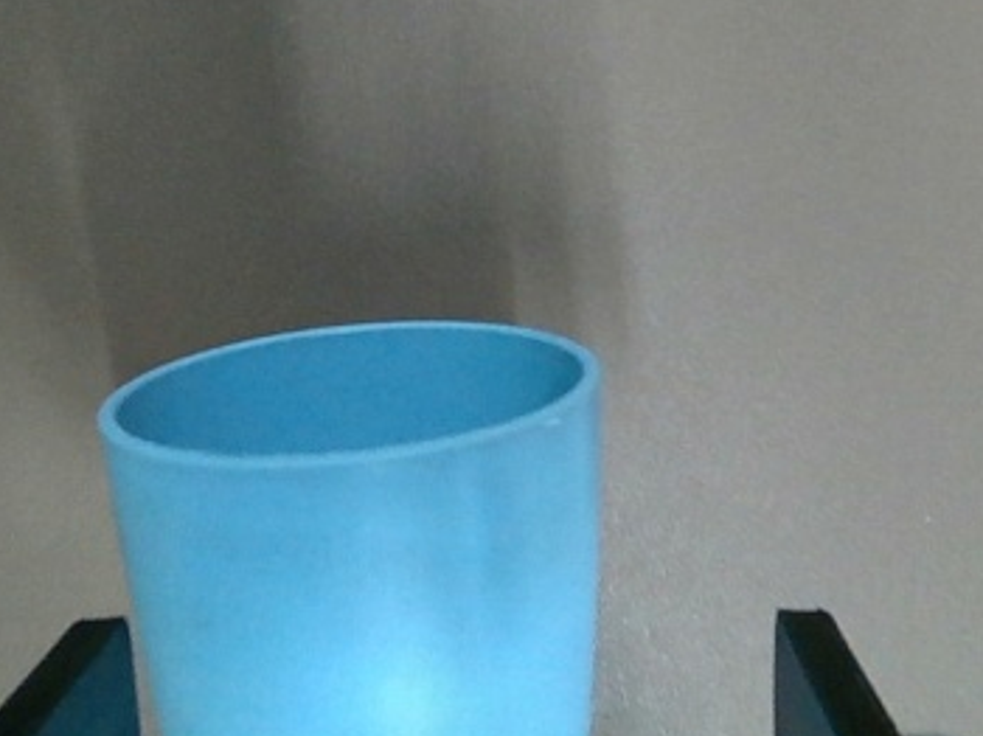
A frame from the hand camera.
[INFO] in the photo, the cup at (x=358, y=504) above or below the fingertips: above
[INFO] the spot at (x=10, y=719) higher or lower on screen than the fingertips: lower
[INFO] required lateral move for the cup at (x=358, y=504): left
